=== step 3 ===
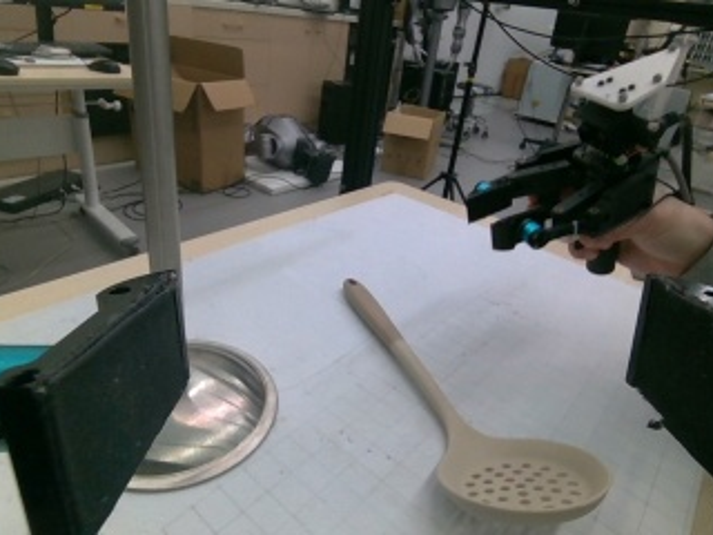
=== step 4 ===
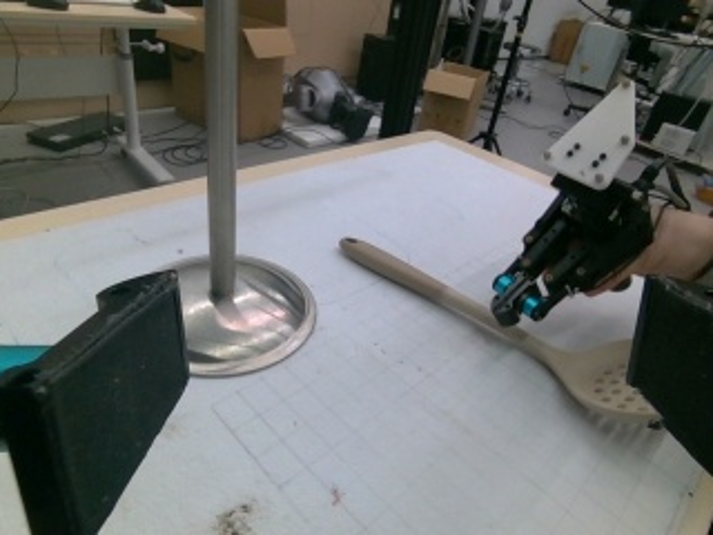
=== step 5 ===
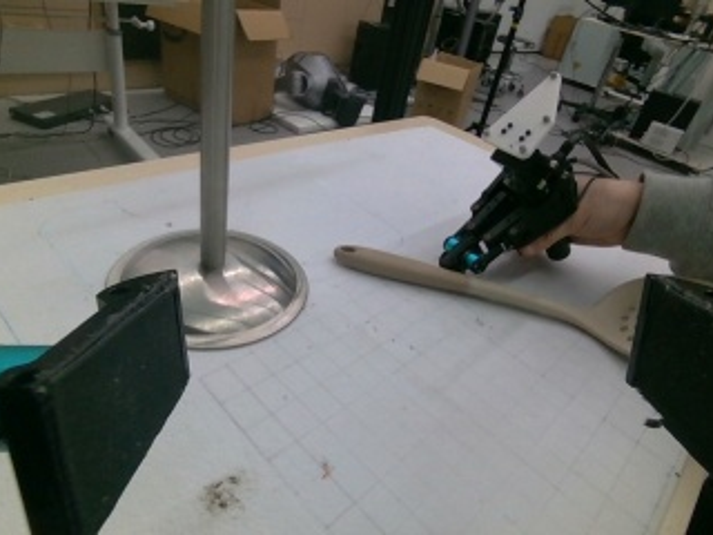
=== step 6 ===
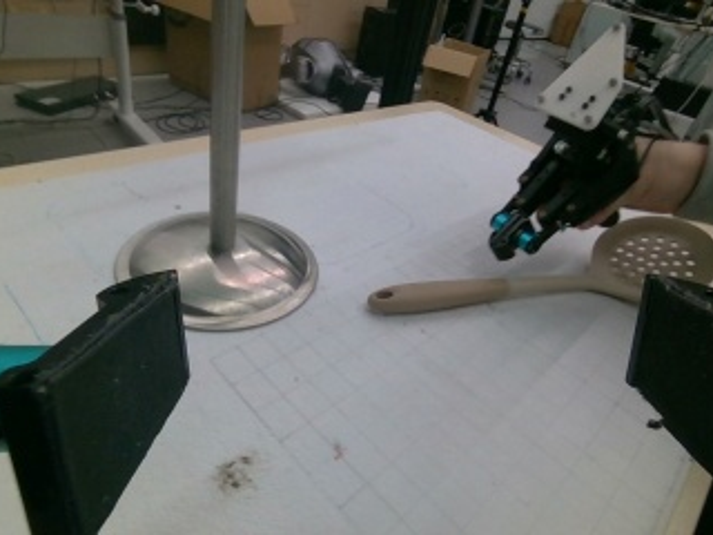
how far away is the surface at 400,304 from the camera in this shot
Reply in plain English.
From where the picture was taken, the surface at 400,304 is about 0.36 metres away.
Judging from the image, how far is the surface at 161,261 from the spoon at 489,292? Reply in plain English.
From the surface at 161,261 to the spoon at 489,292 it is 0.26 metres.
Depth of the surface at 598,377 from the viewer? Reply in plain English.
Judging by eye, the surface at 598,377 is 0.35 metres from the camera.
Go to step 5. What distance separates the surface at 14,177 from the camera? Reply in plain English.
The estimated depth of the surface at 14,177 from the camera is 1.59 metres.
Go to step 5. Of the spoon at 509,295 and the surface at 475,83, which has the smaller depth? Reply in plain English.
Of the spoon at 509,295 and the surface at 475,83, the one in front from the camera's view is the spoon at 509,295.
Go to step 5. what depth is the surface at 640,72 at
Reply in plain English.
The image puts the surface at 640,72 at a depth of 3.57 metres.
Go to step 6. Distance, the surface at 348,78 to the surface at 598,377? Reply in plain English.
The surface at 598,377 lies at a distance from the surface at 348,78 of about 2.35 metres.
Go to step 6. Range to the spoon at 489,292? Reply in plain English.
Seen from the camera, the spoon at 489,292 lies at a depth of 0.39 metres.
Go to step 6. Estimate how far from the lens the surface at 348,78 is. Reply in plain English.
The distance from the camera to the surface at 348,78 is 2.45 metres.
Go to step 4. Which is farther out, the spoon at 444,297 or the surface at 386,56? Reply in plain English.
As for the spoon at 444,297 and the surface at 386,56, the farther away is the surface at 386,56.
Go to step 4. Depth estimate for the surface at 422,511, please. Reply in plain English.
Judging by eye, the surface at 422,511 is 0.27 metres from the camera.
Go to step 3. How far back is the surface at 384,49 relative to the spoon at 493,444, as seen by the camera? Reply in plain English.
The surface at 384,49 sits deeper in the scene than the spoon at 493,444, by 1.29 metres.
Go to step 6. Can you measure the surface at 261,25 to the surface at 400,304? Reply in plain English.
Measured point to point, the surface at 261,25 and the surface at 400,304 are 2.03 metres apart.
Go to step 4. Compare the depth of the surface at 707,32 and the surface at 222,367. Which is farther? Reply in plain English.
Of the surface at 707,32 and the surface at 222,367, the more remote from the camera is the surface at 707,32.
